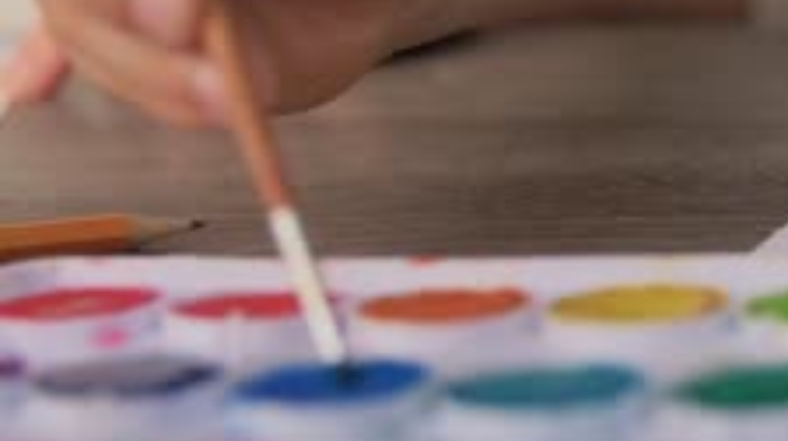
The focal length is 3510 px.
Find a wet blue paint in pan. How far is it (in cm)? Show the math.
Position in the image: (334, 386)
Edge pixels: (236, 393), (429, 376)
Size in the image = sqrt((429 - 236)^2 + (393 - 376)^2) = 194 px
Real size ≈ 2.6 cm
Distance = focal length * real size / size in the image = 3510 * 2.6 / 194 = 47.0 cm
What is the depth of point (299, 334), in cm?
50.1
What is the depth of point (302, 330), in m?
0.502
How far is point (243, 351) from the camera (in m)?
0.494
